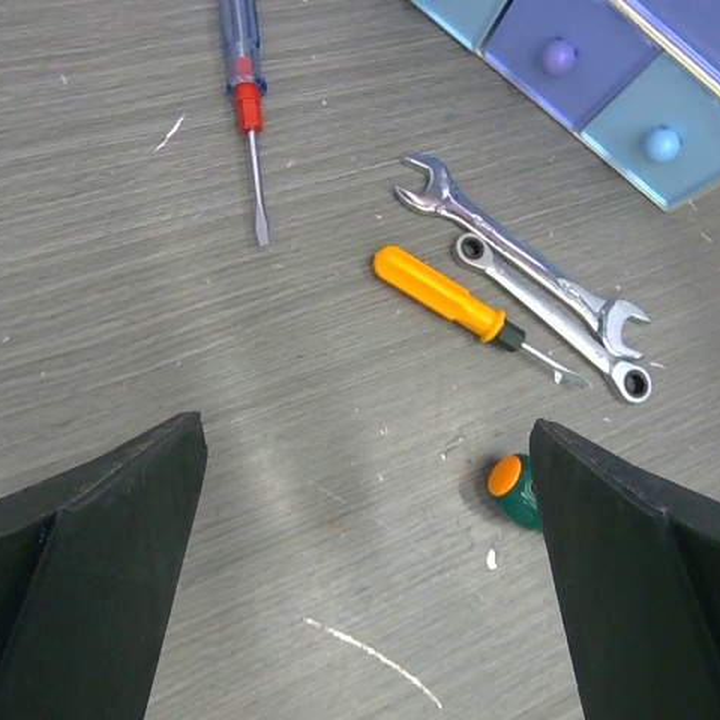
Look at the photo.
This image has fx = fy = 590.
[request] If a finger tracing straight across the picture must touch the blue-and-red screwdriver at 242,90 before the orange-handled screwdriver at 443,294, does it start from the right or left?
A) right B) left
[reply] B
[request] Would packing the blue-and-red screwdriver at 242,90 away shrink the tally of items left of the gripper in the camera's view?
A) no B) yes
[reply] B
